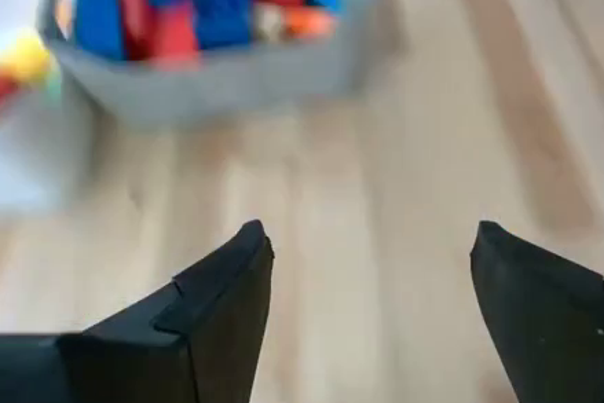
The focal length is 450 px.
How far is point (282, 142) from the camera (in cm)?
29.9
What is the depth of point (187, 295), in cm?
6.8
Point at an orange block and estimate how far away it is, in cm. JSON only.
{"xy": [311, 22], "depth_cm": 29.9}
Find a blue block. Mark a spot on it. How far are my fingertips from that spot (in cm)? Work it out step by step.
Where the fingertips would meet: pixel (370, 246), depth ≈ 11.0 cm
Blue block: pixel (96, 25), depth ≈ 26.4 cm
Ahead = object depth − fingertip depth = 26.4 − 11.0 = 15.4 cm
Right of the fingertips ≈ -14.9 cm
Down from the fingertips ≈ -10.5 cm
Straight-line distance = √(ahead² + right² + down²) = √(15.4² + (-14.9)² + (-10.5)²) = 23.9 cm
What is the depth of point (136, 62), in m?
0.283
